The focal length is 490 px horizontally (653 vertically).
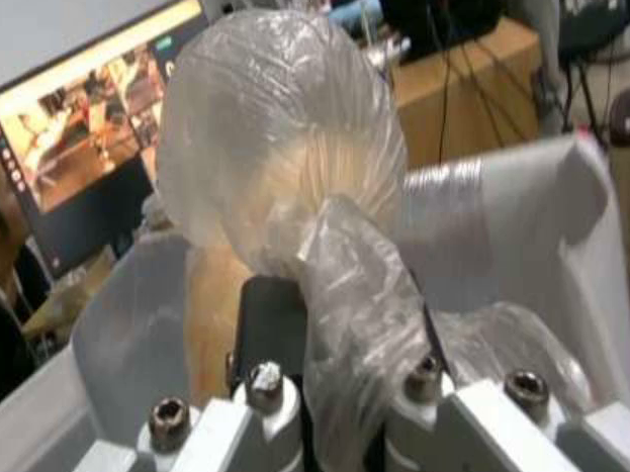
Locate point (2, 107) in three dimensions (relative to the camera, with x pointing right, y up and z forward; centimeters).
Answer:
(-70.5, 21.8, 104.9)

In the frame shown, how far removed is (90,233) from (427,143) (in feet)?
2.967

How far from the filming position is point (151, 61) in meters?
1.243

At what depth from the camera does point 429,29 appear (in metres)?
1.576

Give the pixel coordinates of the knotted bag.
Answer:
[280,161]

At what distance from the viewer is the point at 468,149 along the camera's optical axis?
4.531 ft

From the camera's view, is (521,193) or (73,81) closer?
(521,193)

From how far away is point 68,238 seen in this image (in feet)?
3.668

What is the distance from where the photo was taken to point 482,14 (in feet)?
4.938

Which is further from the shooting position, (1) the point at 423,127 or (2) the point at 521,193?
(1) the point at 423,127

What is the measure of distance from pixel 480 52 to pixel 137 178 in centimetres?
99.3

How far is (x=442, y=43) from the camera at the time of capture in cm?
157.6

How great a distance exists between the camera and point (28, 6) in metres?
3.013

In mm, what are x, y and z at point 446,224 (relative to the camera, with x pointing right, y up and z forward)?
(75, 5, 289)

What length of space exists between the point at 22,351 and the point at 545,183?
58.29 inches

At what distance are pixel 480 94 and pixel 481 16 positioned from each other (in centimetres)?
27.8

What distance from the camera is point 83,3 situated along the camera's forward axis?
11.466ft
